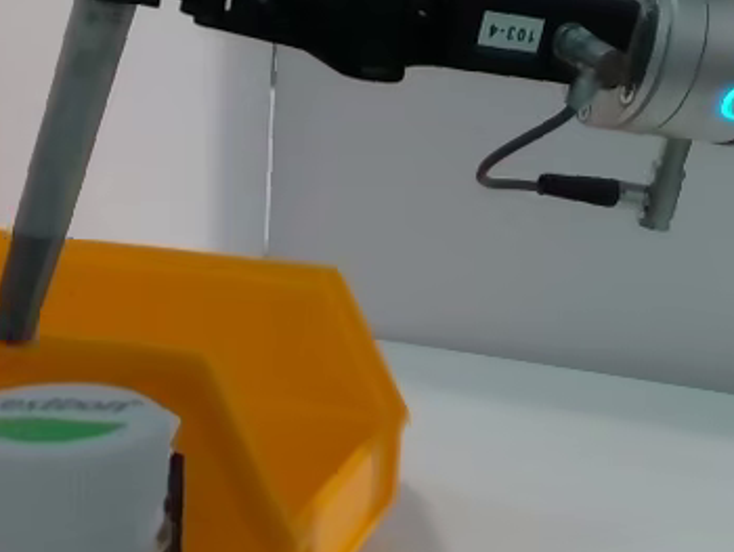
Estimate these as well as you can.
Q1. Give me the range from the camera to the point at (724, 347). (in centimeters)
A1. It's about 82.8cm away.

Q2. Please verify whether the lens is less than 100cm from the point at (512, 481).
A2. yes

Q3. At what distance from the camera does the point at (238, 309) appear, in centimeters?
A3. 55.0cm from the camera.

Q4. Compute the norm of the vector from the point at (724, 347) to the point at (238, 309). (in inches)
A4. Roughly 15.8in.

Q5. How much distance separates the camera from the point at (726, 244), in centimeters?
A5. Depth: 81.5cm.

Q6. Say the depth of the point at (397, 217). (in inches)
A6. Maybe 35.0in.

